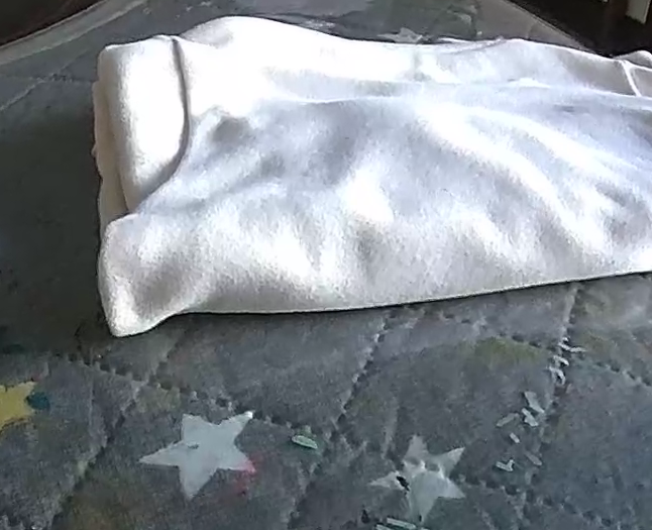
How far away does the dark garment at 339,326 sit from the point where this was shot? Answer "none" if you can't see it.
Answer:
none
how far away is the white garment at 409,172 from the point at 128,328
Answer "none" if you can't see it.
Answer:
Roughly 9.9 cm
